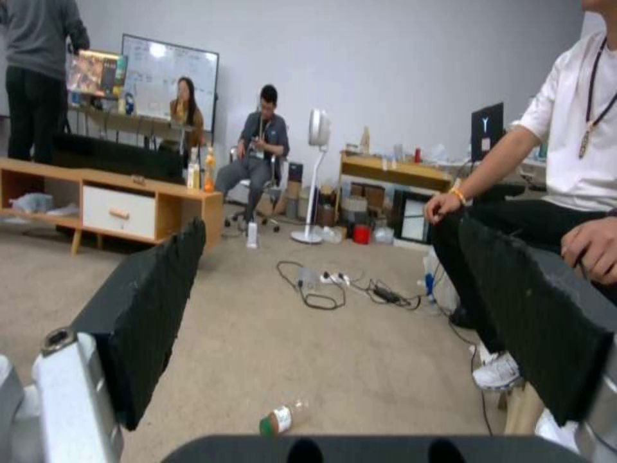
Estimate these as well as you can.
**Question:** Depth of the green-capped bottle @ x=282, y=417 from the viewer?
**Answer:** The depth is 90.5 centimetres.

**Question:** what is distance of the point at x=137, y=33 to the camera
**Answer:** I'd say 454.6 centimetres.

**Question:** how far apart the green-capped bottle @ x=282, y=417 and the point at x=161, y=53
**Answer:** Around 462.1 centimetres.

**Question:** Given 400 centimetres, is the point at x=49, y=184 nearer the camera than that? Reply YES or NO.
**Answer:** YES

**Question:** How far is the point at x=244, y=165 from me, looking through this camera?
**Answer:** Estimated at 311.1 centimetres.

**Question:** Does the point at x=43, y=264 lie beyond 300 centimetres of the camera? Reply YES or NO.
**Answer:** NO

